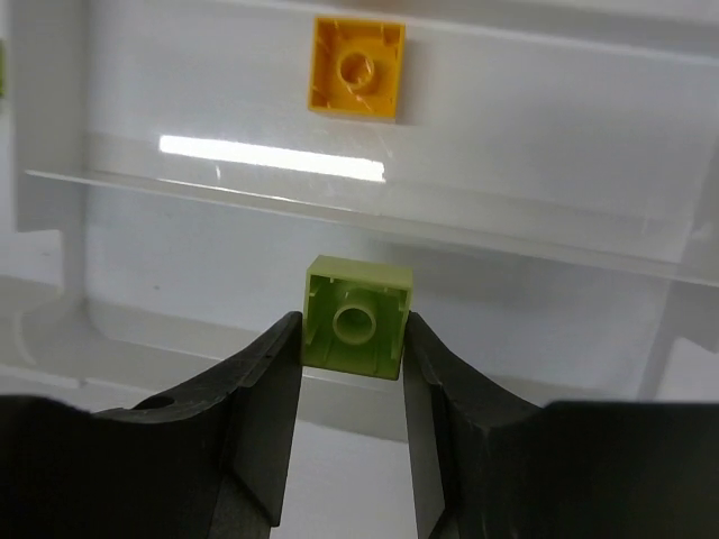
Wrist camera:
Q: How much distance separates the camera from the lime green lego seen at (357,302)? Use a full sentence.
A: The lime green lego seen at (357,302) lies at roughly 0.133 meters from the camera.
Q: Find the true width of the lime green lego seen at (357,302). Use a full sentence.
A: To fit around the lime green lego seen at (357,302), the fingers should spread 0.031 meters.
